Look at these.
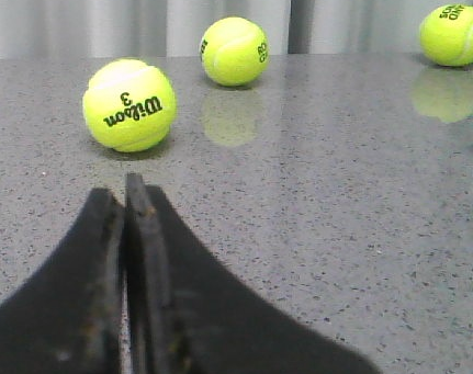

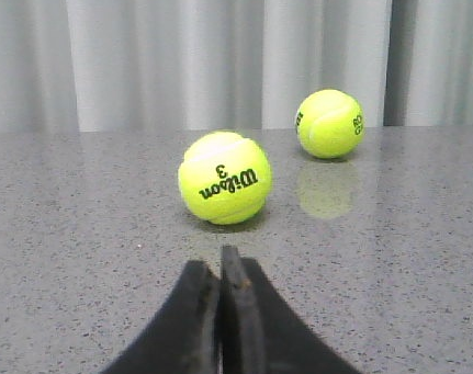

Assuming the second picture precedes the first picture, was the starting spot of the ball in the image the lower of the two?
yes
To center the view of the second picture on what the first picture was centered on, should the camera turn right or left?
right
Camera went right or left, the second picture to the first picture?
right
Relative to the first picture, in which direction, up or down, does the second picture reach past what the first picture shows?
up
